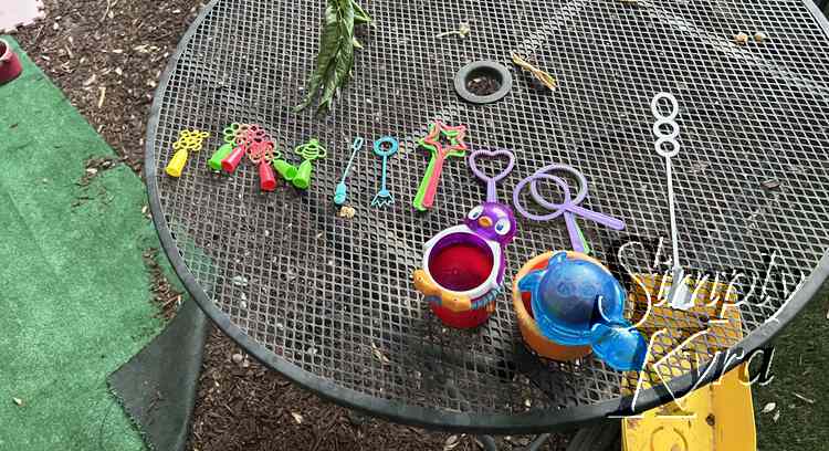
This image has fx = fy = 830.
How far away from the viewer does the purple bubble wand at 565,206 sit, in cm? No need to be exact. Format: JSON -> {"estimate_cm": 114}
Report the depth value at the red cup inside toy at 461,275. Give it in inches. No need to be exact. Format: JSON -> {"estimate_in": 41}
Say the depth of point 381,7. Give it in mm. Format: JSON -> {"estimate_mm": 1398}
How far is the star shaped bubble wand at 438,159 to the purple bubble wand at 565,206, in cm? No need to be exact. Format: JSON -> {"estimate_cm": 19}
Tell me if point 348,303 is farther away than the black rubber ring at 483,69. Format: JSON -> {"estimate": false}
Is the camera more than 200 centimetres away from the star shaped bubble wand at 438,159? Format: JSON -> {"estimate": false}
